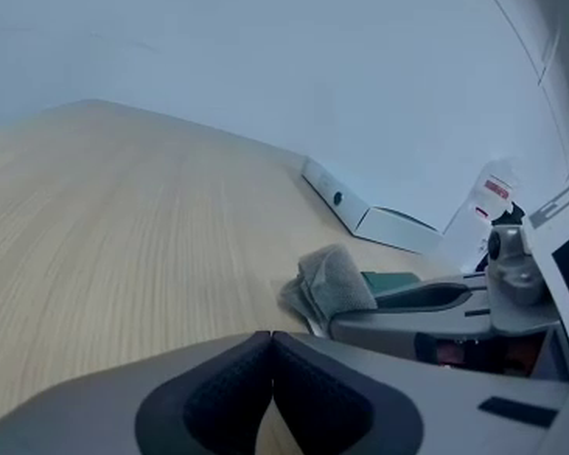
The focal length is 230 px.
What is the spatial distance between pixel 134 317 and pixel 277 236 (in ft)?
0.66

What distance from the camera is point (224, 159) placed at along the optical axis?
519 mm

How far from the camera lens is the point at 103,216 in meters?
0.20

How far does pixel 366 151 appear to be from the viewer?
1123 mm

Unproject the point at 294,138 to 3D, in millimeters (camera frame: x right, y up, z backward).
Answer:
(47, 384, -978)

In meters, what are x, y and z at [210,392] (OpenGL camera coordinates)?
(-0.022, -0.052, -0.063)

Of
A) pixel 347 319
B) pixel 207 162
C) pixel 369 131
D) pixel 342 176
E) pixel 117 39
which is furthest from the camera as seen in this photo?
pixel 369 131

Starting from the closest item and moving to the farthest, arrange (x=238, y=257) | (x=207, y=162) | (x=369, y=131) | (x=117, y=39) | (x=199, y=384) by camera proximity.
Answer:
1. (x=199, y=384)
2. (x=238, y=257)
3. (x=207, y=162)
4. (x=117, y=39)
5. (x=369, y=131)

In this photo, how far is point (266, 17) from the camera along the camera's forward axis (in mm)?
699

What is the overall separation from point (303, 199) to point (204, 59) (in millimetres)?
693

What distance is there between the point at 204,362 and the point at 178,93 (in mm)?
948

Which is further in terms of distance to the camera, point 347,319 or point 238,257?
point 238,257

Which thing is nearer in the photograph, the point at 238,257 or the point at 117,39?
the point at 238,257

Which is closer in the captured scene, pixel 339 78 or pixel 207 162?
pixel 207 162

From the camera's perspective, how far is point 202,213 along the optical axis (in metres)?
0.29

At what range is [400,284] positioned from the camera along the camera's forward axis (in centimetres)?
28.3

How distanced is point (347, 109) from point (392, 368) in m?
1.11

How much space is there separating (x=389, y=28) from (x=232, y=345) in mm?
1309

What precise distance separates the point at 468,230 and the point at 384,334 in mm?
2048

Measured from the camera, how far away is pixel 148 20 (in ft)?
1.93

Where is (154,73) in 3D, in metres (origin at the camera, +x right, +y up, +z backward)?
(-0.472, 0.566, -0.691)

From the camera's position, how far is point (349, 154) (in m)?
1.10

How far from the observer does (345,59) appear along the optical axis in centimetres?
86.0
